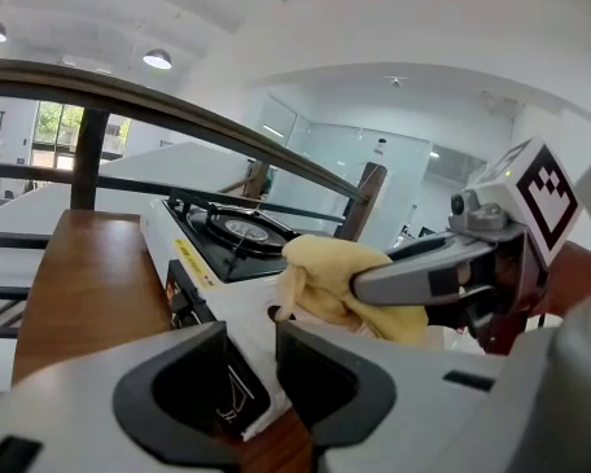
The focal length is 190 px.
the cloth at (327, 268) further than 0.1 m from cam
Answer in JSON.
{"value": true}
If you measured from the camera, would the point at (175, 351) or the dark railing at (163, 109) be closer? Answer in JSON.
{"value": "point at (175, 351)"}
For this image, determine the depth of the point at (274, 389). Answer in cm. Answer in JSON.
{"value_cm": 9.4}
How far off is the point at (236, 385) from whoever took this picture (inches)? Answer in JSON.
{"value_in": 3.7}
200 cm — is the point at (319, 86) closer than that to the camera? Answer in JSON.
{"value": false}
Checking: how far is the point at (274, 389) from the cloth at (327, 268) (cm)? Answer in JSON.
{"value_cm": 9.2}
